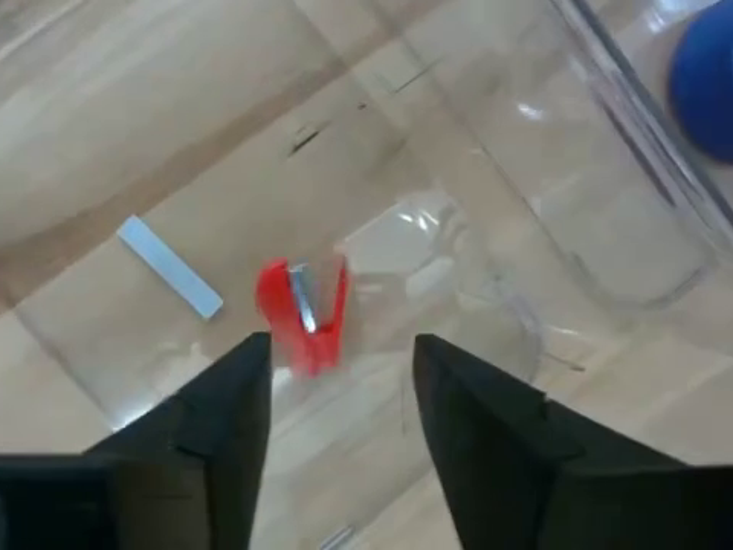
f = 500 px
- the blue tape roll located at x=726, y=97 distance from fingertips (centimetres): 16.4
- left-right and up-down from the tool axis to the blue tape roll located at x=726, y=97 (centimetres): right: 13.2, up: 5.7
